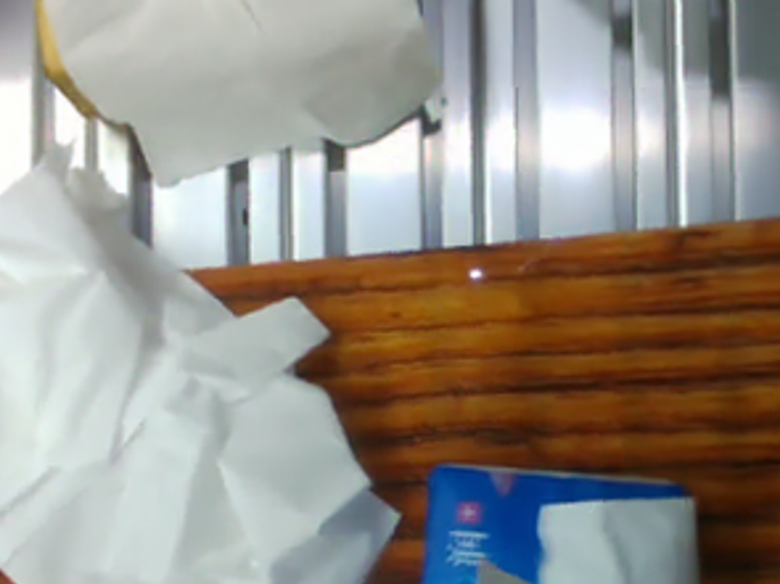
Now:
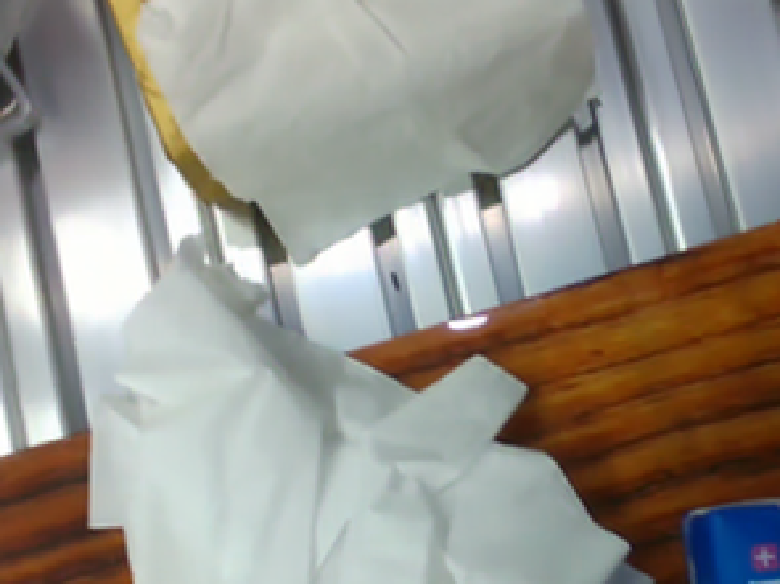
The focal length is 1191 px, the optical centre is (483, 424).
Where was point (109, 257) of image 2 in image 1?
[1, 145]
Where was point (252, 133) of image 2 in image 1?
[124, 67]
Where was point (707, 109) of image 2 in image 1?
[537, 126]
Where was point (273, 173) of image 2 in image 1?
[145, 103]
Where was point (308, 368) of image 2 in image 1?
[144, 277]
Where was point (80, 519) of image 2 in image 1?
out of view
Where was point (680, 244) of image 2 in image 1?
[487, 237]
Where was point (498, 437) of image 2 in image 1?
[289, 370]
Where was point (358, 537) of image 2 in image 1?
[150, 427]
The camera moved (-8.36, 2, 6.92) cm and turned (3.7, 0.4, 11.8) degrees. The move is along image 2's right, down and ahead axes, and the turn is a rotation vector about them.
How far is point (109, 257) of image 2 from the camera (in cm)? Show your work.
In image 1: (1, 145)
Lens distortion: small
Without the rotation = (1, 145) rotated by (-3.7, -0.4, -11.8) degrees = (-42, 328)
Parallax in x = -42 − 109 = -151 px
Pixels from centre = -42 − 483 = -525 px
Depth = (focal length × move right − pixels from centre × move ahead) ÷ parallax = (1191 × (-8.36) − (-525) × 6.92) ÷ (-151) = (-9956.76 − (-3633)) ÷ (-151) = -6323.76 ÷ (-151) = 41.9 cm
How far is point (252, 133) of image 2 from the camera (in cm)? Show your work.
In image 1: (124, 67)
Lens distortion: small
Without the rotation = (124, 67) rotated by (-3.7, -0.4, -11.8) degrees = (64, 228)
Parallax in x = 64 − 252 = -188 px
Pixels from centre = 64 − 483 = -419 px
Depth = (focal length × move right − pixels from centre × move ahead) ÷ parallax = (1191 × (-8.36) − (-419) × 6.92) ÷ (-188) = (-9956.76 − (-2899.48)) ÷ (-188) = -7057.28 ÷ (-188) = 37.5 cm
